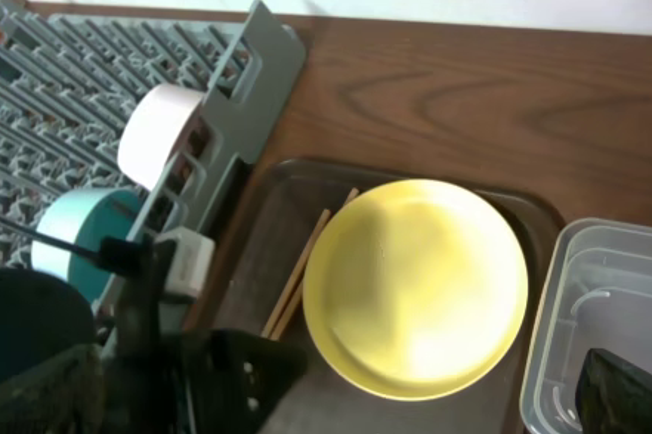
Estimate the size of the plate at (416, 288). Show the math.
True size ≈ 18.5 cm
Edge pixels: (303, 290), (527, 290)
Size in the image = 527 − 303 = 224 px
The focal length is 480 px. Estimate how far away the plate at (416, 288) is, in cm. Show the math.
Depth = focal length × true size / size in the image = 480 × 18.5 / 224 = 39.6 cm
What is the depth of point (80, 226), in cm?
39.5
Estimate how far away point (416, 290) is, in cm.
40.8
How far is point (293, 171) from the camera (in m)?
0.500
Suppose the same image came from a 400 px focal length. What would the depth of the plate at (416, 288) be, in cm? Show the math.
Depth = focal length × true size / size in the image = 400 × 18.5 / 224 = 33.0 cm
